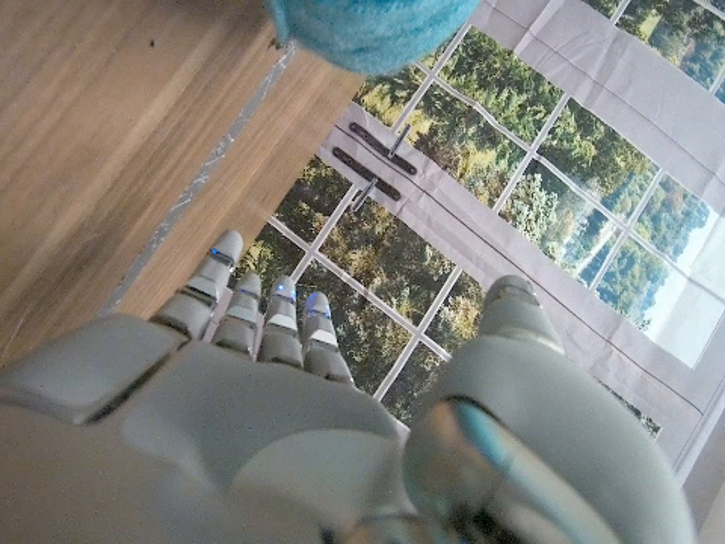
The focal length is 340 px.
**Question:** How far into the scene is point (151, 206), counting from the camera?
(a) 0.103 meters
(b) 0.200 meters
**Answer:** b

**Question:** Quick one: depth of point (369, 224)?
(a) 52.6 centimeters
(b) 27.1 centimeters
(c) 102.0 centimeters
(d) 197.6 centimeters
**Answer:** a

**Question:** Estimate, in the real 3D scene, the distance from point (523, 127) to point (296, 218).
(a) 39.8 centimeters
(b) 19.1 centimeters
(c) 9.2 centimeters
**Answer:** a

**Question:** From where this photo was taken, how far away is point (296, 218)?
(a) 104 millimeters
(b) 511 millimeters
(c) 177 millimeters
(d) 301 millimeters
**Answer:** b

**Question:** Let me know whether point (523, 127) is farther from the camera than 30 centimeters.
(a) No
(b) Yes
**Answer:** b

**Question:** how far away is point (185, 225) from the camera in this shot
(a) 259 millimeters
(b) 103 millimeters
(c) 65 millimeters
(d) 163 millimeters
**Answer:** a

